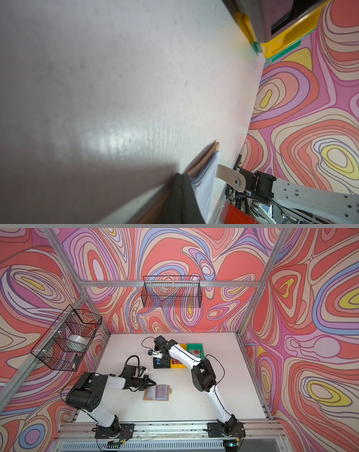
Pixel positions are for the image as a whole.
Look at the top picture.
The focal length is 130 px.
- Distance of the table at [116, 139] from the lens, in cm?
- 4.9cm
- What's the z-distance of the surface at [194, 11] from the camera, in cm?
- 6.9cm
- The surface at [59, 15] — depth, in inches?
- 1.2in
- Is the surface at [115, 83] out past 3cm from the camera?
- yes
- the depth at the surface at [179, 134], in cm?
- 8.8cm
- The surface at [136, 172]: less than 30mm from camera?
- no
